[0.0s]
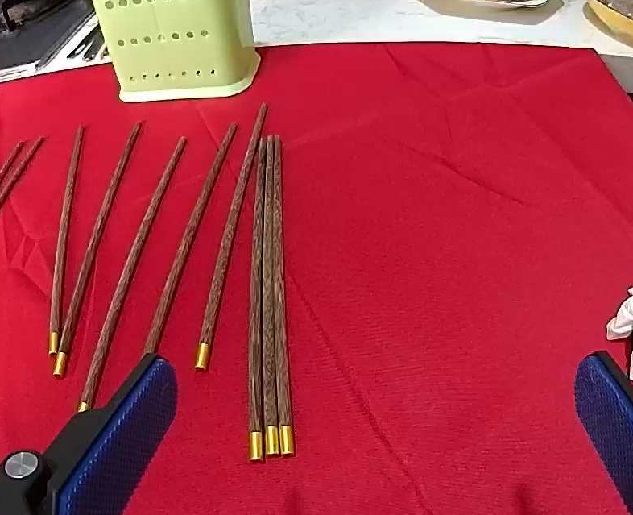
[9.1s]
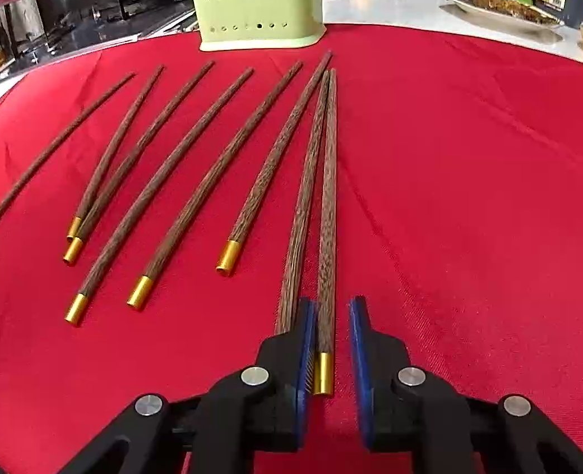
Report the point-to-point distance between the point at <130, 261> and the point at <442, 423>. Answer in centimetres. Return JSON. {"result_cm": 15.7}
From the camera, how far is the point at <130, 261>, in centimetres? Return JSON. {"result_cm": 16.4}
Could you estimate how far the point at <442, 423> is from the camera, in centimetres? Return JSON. {"result_cm": 5.6}
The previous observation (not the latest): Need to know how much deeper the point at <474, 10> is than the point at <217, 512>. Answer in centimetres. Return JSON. {"result_cm": 31.2}
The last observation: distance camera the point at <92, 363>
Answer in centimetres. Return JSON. {"result_cm": 12.9}
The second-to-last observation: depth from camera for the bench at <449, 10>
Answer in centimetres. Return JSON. {"result_cm": 54.7}
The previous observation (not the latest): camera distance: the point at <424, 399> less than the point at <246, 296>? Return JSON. {"result": true}
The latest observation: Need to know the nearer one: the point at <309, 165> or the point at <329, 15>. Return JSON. {"result": "point at <309, 165>"}
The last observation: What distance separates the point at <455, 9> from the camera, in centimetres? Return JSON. {"result_cm": 44.4}
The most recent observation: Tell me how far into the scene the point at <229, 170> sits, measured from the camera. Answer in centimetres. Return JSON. {"result_cm": 19.8}
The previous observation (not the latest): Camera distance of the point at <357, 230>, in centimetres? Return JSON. {"result_cm": 33.1}
